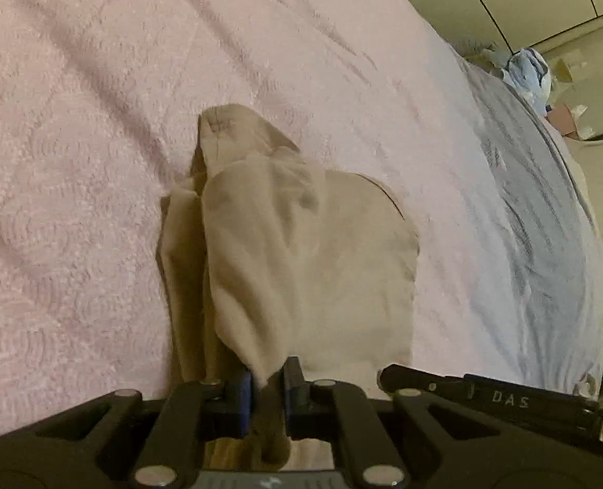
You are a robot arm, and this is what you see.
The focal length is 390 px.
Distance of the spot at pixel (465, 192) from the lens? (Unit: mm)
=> It's roughly 555 mm from the lens.
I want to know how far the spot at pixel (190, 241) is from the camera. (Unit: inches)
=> 7.1 in, roughly.
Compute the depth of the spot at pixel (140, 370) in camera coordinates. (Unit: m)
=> It's about 0.150 m away.
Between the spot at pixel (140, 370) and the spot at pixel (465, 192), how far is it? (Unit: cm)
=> It's about 53.4 cm.
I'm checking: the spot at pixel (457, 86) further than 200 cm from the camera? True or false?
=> false
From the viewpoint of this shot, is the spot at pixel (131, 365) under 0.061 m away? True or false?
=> false
